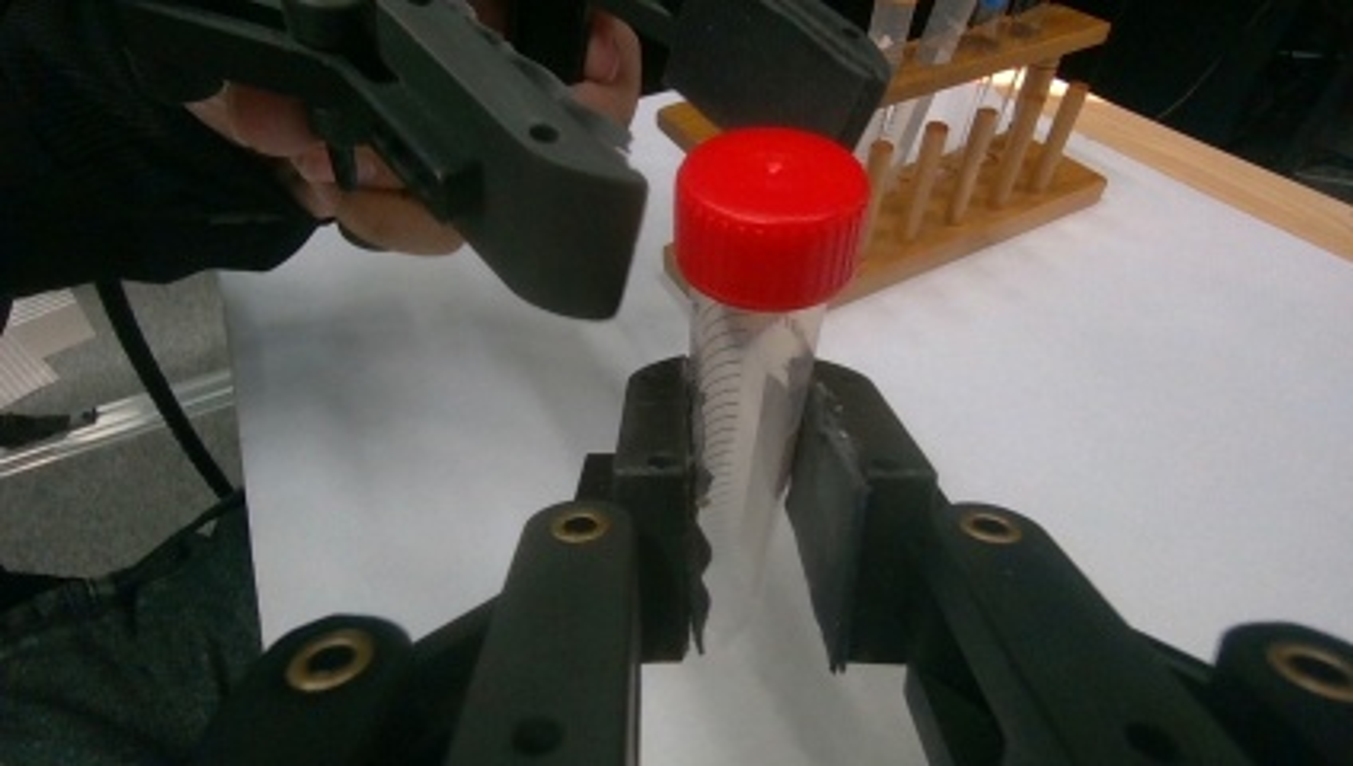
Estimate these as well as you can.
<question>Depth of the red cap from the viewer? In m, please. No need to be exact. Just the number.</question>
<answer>0.06</answer>
